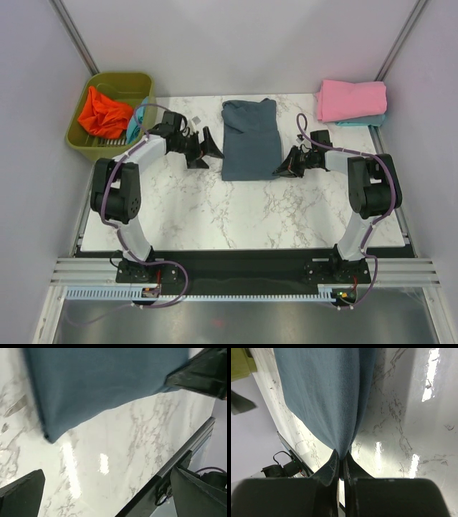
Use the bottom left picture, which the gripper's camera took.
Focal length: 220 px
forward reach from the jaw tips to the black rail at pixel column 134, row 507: 13.3 centimeters.
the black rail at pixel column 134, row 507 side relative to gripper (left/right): Right.
